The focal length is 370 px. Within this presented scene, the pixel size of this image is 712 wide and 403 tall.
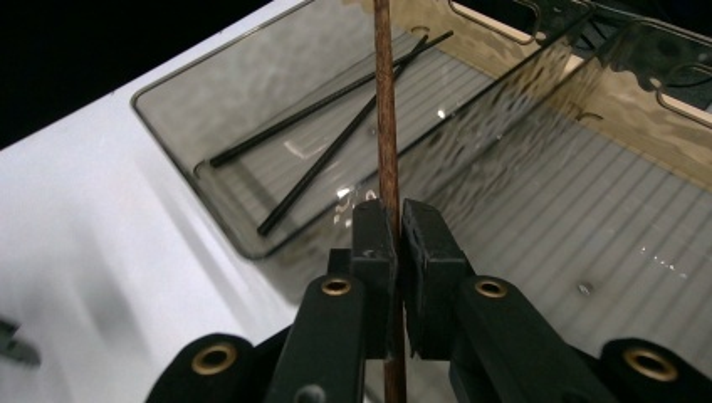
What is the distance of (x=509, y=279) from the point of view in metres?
0.217

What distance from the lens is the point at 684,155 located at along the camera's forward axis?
0.239 meters

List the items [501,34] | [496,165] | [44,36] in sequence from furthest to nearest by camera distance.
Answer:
[44,36] → [501,34] → [496,165]

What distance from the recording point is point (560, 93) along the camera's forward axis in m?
0.207

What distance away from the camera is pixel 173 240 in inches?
10.23

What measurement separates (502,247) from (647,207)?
0.098 meters

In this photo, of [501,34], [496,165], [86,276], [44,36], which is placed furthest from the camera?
[44,36]

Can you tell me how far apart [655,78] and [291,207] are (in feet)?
0.829

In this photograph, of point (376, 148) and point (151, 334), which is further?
point (376, 148)

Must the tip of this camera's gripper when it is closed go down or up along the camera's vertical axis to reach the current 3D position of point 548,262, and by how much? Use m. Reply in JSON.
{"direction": "down", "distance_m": 0.030}

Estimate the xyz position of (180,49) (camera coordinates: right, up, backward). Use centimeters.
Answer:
(-20.0, 17.4, -41.4)

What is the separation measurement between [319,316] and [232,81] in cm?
24.7

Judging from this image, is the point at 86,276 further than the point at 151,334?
Yes

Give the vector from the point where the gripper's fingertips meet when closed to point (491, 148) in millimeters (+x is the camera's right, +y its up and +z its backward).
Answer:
(63, 35, -80)

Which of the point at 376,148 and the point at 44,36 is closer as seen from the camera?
the point at 376,148

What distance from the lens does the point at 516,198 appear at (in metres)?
0.245

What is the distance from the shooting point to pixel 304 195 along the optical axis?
0.265 m

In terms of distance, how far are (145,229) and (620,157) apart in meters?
0.345

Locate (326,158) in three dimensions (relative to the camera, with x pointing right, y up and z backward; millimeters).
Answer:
(-22, 33, -278)

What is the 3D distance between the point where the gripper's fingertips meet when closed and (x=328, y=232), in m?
0.066

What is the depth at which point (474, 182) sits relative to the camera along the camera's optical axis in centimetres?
21.0

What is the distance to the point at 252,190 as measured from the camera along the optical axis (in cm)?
27.2

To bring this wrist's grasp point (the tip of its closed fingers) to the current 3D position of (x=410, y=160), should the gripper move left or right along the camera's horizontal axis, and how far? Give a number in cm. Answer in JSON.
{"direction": "right", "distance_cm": 1.9}

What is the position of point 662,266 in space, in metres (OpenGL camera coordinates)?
(0.179, -0.038, -0.211)

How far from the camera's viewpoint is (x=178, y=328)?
22.5cm

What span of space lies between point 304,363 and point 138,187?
294 mm

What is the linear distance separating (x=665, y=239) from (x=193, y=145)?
0.324 m
